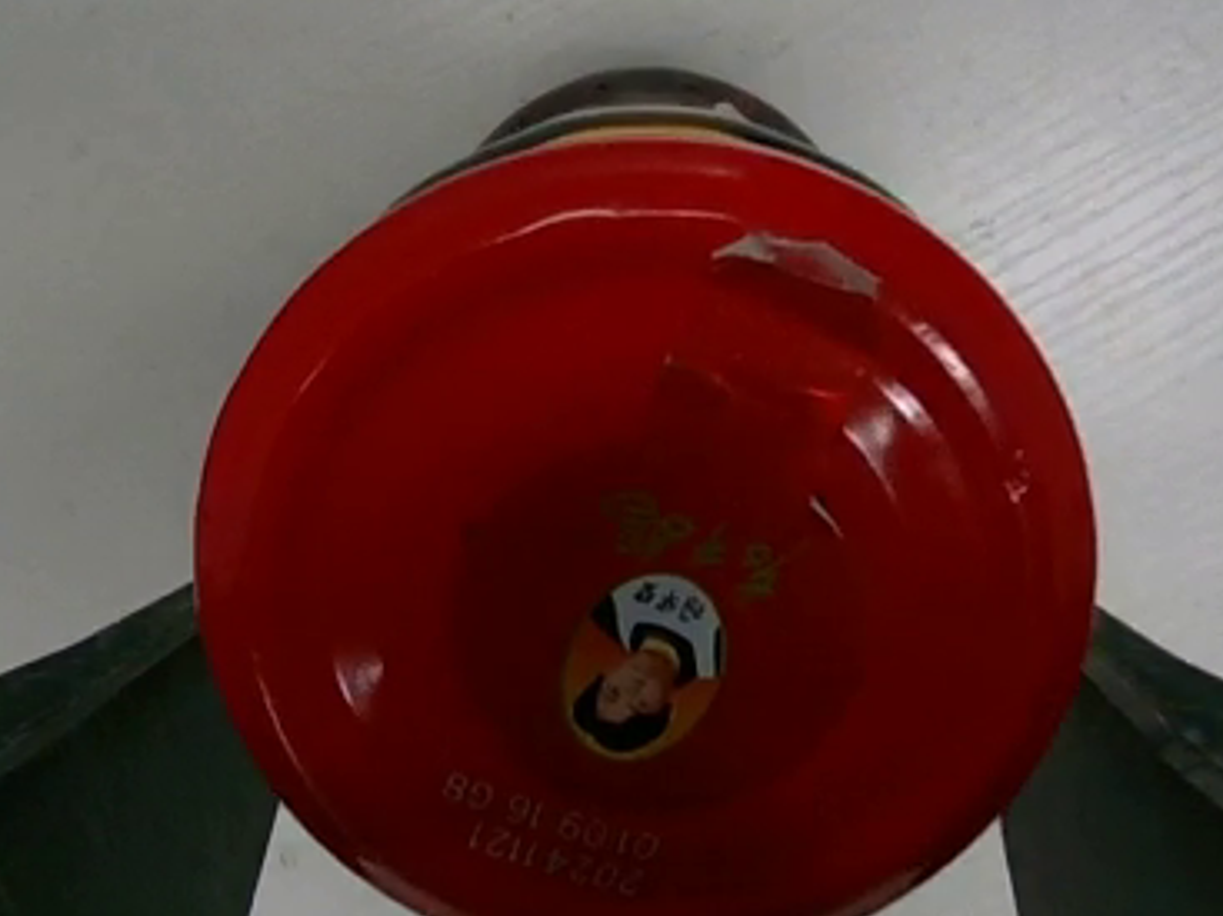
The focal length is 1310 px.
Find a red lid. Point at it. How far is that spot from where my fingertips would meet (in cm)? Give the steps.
Where the fingertips would meet: at (634, 583), depth ≈ 14.9 cm
Red lid: at (644, 524), depth ≈ 9.3 cm
Ahead = object depth - fingertip depth = 9.3 - 14.9 = -5.6 cm
Right of the fingertips ≈ 0.3 cm
Down from the fingertips ≈ -1.0 cm
Straight-line distance = √(ahead² + right² + down²) = √((-5.6)² + 0.3² + (-1.0)²) = 5.7 cm
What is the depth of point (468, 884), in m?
0.100
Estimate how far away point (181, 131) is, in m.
0.213
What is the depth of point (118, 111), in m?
0.212
